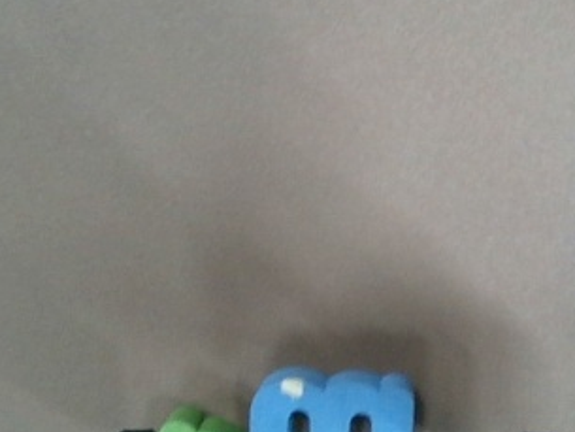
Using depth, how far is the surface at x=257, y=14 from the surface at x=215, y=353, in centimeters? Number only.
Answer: 7.7
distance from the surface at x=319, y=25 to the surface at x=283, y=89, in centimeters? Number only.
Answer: 1.6
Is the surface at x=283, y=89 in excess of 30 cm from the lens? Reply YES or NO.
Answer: NO
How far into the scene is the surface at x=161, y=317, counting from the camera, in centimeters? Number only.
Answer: 17.2
